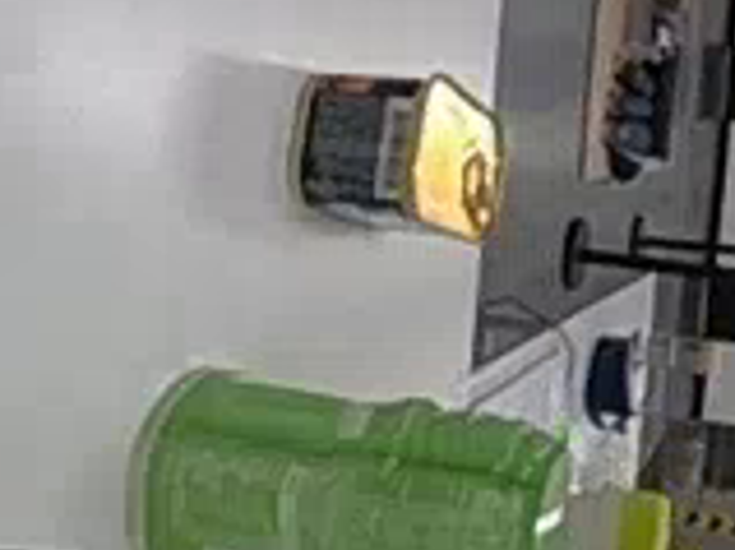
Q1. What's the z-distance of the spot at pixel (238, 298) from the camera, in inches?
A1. Maybe 14.0 inches.

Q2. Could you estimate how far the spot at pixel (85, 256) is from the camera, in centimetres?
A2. The camera is 28.3 centimetres from the spot at pixel (85, 256).

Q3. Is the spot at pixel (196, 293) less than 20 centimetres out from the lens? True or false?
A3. False.

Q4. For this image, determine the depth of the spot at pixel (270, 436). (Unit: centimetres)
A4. Looks like 30.6 centimetres.

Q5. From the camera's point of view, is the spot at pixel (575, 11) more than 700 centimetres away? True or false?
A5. False.

